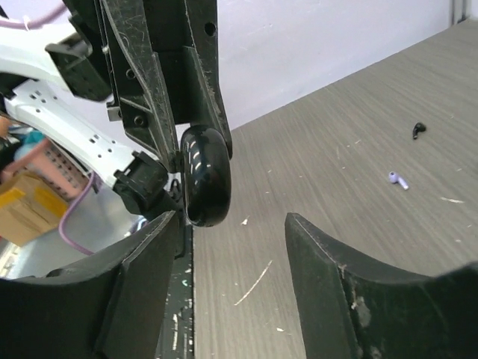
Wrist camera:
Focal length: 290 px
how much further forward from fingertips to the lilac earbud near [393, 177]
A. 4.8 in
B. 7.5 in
B
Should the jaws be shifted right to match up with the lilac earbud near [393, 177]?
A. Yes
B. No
A
